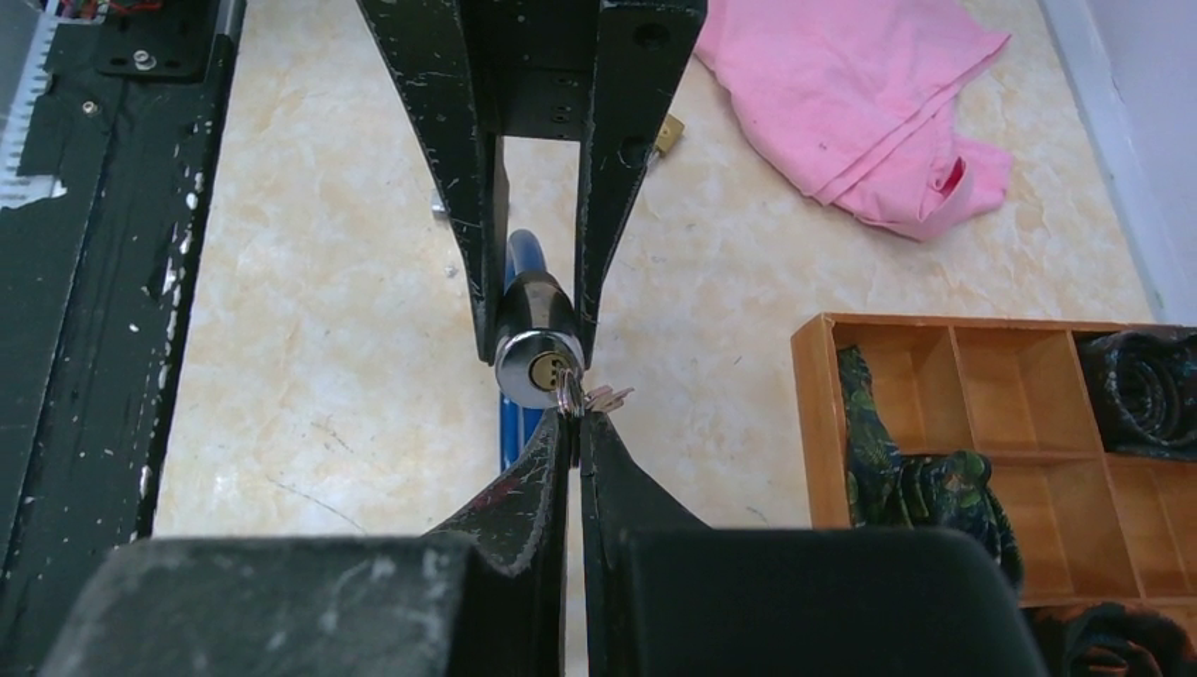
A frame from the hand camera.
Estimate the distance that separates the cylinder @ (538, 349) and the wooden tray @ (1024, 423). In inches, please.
16.3 in
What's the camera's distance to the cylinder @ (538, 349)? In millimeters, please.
163 mm
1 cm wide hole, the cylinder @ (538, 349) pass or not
no
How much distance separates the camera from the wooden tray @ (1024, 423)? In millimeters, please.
425 mm
